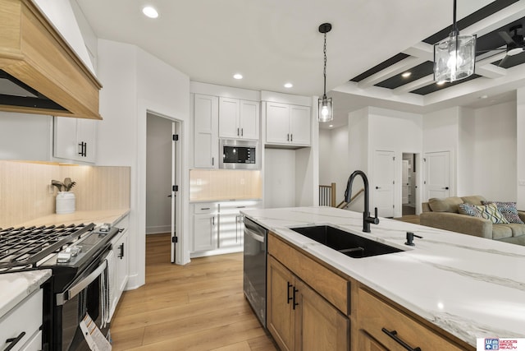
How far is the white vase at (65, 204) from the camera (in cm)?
233.4
